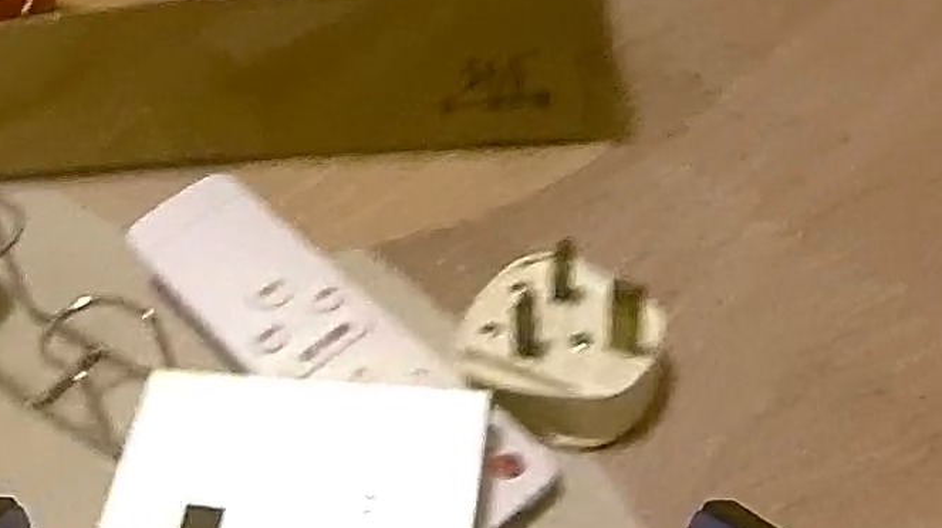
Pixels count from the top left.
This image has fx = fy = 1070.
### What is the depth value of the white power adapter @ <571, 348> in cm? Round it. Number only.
26

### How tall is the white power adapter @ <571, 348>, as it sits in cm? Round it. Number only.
3

